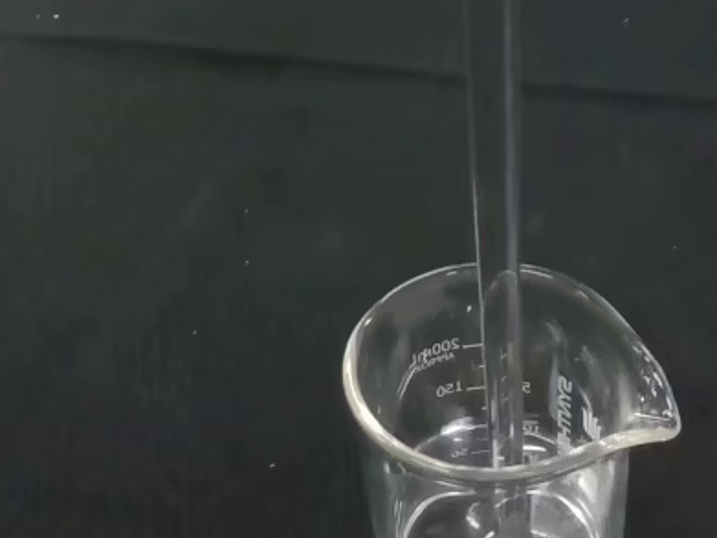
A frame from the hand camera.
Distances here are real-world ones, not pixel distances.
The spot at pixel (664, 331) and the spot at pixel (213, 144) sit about 22 centimeters from each other.
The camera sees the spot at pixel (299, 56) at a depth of 55 centimeters.
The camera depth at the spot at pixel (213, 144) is 50 centimeters.
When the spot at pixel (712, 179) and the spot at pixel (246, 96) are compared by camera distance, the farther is the spot at pixel (246, 96).
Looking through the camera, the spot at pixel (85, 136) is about 52 centimeters away.
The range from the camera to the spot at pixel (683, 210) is 44 centimeters.
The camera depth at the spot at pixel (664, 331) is 39 centimeters.
